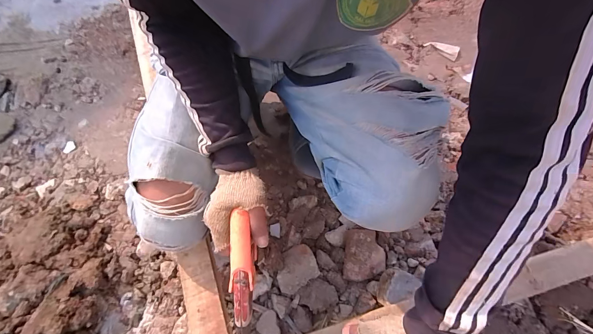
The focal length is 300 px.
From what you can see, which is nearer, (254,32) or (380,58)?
(254,32)

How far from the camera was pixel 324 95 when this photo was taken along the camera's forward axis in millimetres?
383

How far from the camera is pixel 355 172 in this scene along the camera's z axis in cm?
30.2

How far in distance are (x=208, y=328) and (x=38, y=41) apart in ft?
3.282

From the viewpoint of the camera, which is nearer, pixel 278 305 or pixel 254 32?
pixel 254 32

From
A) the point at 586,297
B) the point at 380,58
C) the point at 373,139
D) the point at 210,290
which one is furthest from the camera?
the point at 586,297

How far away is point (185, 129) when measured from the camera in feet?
1.425

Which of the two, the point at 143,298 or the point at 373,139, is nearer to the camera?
the point at 373,139

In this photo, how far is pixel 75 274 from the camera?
0.582 meters

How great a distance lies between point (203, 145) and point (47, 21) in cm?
91.4

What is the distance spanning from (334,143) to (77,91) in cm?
83.8

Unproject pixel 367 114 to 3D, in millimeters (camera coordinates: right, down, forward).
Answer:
(80, -59, 334)

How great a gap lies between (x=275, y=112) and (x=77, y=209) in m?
0.507

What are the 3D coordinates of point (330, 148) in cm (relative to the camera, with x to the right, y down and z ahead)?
(3.9, -2.1, 33.7)

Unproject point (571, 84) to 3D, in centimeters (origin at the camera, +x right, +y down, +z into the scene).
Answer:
(16.9, -5.0, 18.2)

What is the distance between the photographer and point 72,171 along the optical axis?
72.7 cm

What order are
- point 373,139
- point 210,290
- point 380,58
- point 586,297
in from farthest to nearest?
point 586,297 → point 210,290 → point 380,58 → point 373,139

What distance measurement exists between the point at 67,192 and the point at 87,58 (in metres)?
0.421

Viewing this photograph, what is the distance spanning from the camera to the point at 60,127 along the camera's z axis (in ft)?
2.583

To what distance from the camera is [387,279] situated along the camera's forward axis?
0.552 m

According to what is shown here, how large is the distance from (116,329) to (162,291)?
0.114 meters

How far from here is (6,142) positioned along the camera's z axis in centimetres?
76.5

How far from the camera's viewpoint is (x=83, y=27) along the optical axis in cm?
92.0
